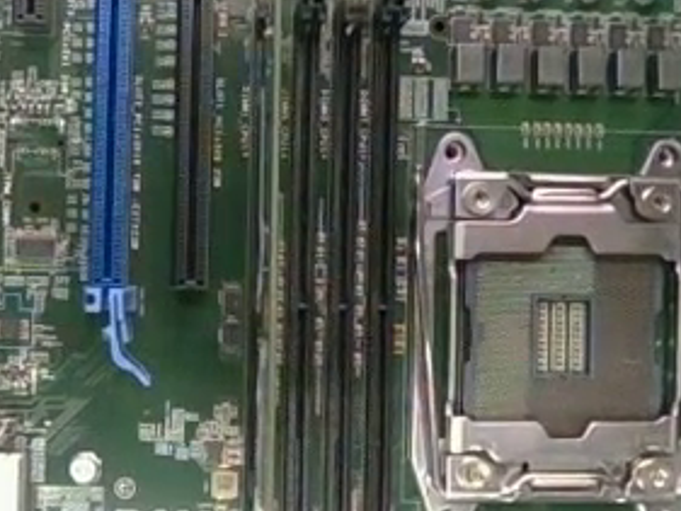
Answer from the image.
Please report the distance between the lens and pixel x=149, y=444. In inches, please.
In camera coordinates, pixel x=149, y=444 has a depth of 9.4 inches.

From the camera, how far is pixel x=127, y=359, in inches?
The camera's distance to pixel x=127, y=359 comes out to 9.1 inches.

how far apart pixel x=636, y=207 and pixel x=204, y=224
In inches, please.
The estimated distance from pixel x=204, y=224 to pixel x=636, y=207 is 4.3 inches.

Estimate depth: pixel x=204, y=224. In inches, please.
Measured from the camera, pixel x=204, y=224 is 9.5 inches away.

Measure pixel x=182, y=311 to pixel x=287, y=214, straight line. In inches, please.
Pixel x=287, y=214 lies at a distance from pixel x=182, y=311 of about 1.4 inches.

